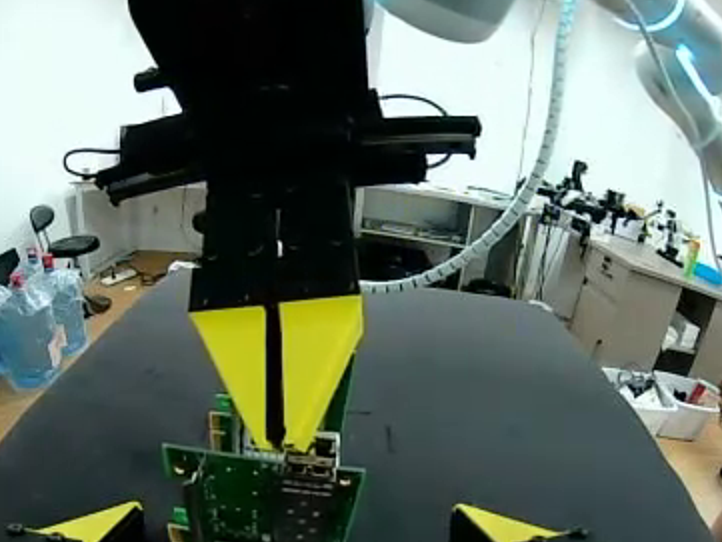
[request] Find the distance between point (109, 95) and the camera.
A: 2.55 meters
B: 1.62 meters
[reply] A
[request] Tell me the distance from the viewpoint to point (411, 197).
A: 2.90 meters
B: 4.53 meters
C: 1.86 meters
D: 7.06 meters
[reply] A
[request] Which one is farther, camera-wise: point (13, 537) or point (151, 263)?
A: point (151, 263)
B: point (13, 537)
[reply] A
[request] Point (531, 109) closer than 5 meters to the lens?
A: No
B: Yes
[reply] B
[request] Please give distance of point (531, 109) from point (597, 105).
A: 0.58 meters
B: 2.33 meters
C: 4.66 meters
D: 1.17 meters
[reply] A
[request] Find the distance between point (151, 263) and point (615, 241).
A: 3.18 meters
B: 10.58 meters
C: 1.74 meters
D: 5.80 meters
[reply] A
